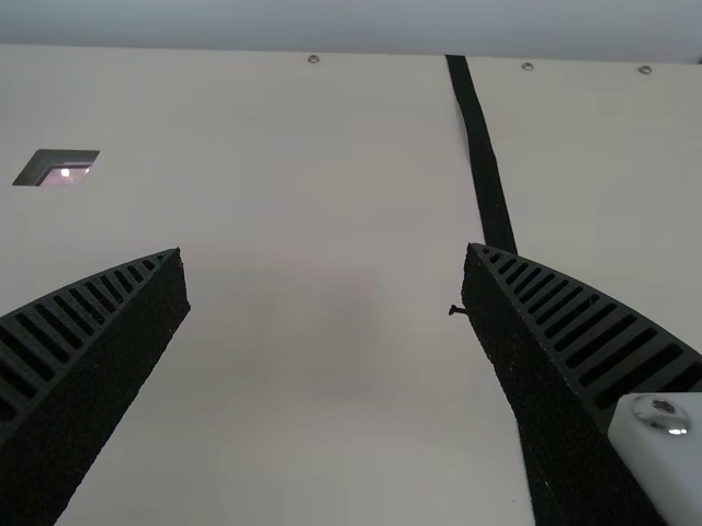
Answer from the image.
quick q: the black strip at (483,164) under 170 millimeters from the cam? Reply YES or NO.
NO

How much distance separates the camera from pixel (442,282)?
331 millimeters.

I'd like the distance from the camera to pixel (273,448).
Roughly 257 millimeters from the viewpoint.

